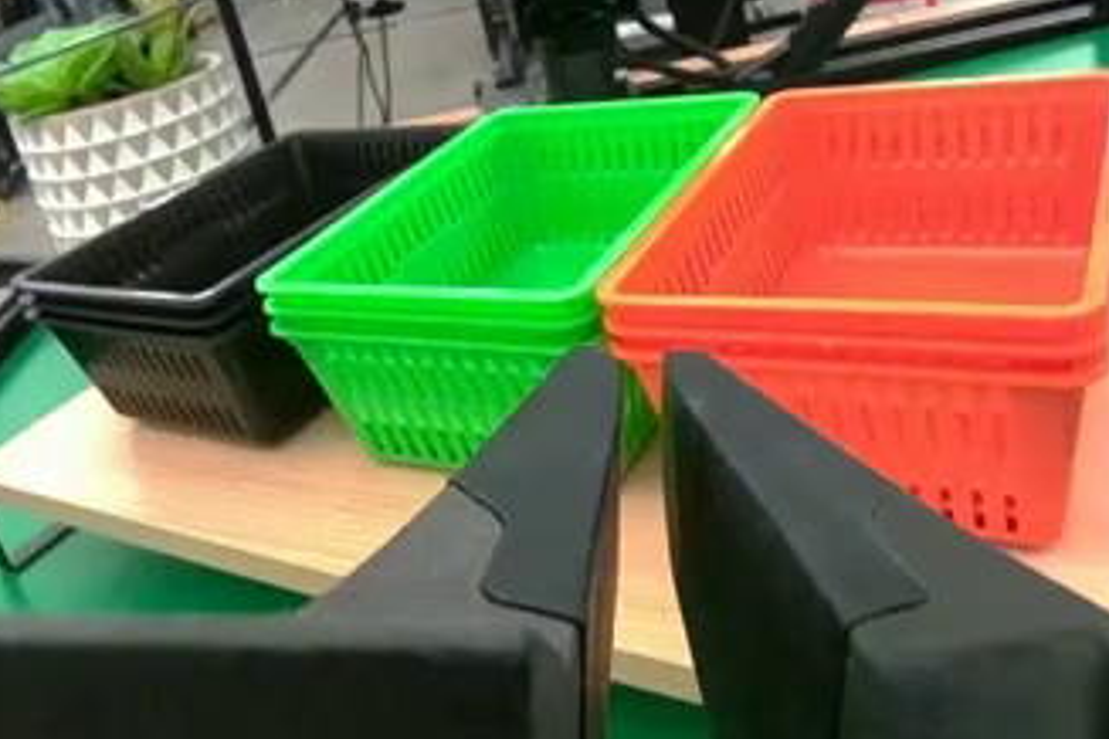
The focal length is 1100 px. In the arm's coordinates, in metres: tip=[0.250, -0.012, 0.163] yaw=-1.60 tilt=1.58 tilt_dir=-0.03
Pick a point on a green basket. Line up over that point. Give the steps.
Green basket: pixel (486, 242)
Spot straight below the gripper: below the picture
Error right in the picture ≈ -0.049 m
Error up in the picture ≈ 0.311 m
Picture right, in the arm's axes = (cos(yaw), sin(yaw)) = (cos(-1.60), sin(-1.60)) = (-0.029, -1.000)
Picture up, in the arm's axes = (-sin(yaw), cos(yaw)) = (1.000, -0.029)
Move = error right × picture right + error up × picture up = -0.049 × (-0.029, -1.000) + 0.311 × (1.000, -0.029) = (0.312, 0.040) m
New position = tip + move = (0.250, -0.012) + (0.312, 0.040) = (0.562, 0.028) m
Distance to move = √(0.312² + 0.040²) = 0.315 m
Lined up already (within 0.02 m)? 0.315 ≥ 0.02, so no
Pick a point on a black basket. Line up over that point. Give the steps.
Black basket: pixel (147, 300)
Spot straight below the gripper: below the picture
Error right in the picture ≈ -0.159 m
Error up in the picture ≈ 0.246 m
Picture right, in the arm's axes = (cos(yaw), sin(yaw)) = (cos(-1.60), sin(-1.60)) = (-0.029, -1.000)
Picture up, in the arm's axes = (-sin(yaw), cos(yaw)) = (1.000, -0.029)
Move = error right × picture right + error up × picture up = -0.159 × (-0.029, -1.000) + 0.246 × (1.000, -0.029) = (0.251, 0.152) m
New position = tip + move = (0.250, -0.012) + (0.251, 0.152) = (0.501, 0.140) m
Distance to move = √(0.251² + 0.152²) = 0.293 m
Lined up already (within 0.02 m)? 0.293 ≥ 0.02, so no
